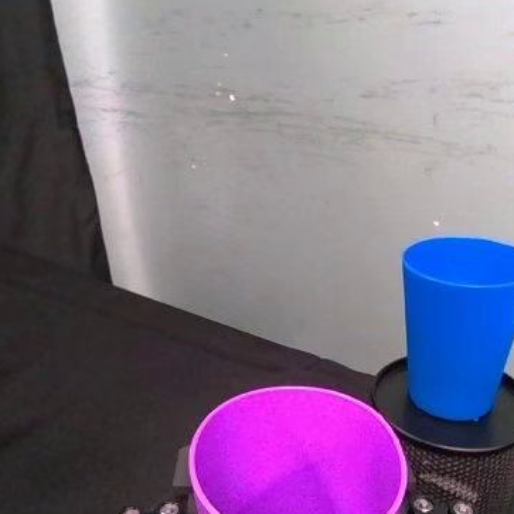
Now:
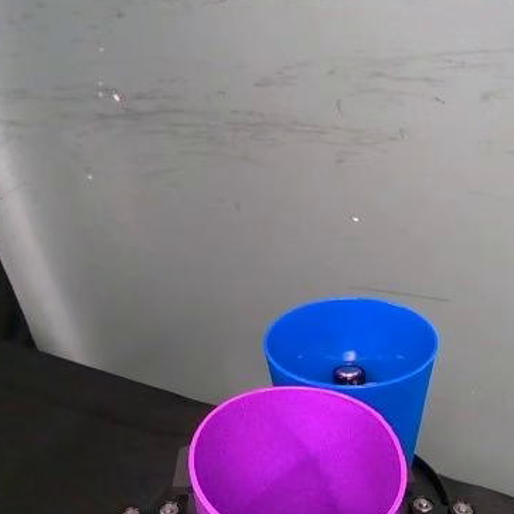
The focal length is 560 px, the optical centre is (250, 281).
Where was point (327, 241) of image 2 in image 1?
[407, 241]
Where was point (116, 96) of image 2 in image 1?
[232, 97]
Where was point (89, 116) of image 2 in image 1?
[204, 112]
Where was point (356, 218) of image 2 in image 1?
[436, 222]
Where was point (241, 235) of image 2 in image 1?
[327, 230]
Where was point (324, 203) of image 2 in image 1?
[410, 206]
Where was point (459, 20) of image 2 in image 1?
out of view
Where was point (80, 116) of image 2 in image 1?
[195, 112]
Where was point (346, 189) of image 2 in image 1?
[431, 195]
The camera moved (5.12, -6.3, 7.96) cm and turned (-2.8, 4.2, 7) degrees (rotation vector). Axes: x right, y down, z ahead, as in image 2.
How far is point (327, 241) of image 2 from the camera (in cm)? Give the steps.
Same point in image 1: (407, 241)
Lens distortion: small
With the camera's turn undone = (407, 241) rotated by (2.8, -4.2, -7) degrees = (357, 198)
Disparity in y = 198 - 241 = -43 px
Pixels from centre = 198 - 281 = -83 px
Depth = (focal length * move down - pixels from centre * move ahead) / disparity = (560 * (-6.3) - (-83) * 7.96) / (-43) = (-3528 - (-660.68)) / (-43) = -2867.32 / (-43) = 66.7 cm
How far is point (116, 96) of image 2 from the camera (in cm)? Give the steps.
Same point in image 1: (232, 97)
Lens distortion: small
With the camera's turn undone = (232, 97) rotated by (2.8, -4.2, -7) degrees = (166, 71)
Disparity in x = 166 - 116 = 50 px
Pixels from centre = 166 - 250 = -84 px
Depth = (focal length * move right - pixels from centre * move ahead) / disparity = (560 * 5.12 - (-84) * 7.96) / 50 = (2867.2 - (-668.64)) / 50 = 3535.84 / 50 = 70.7 cm
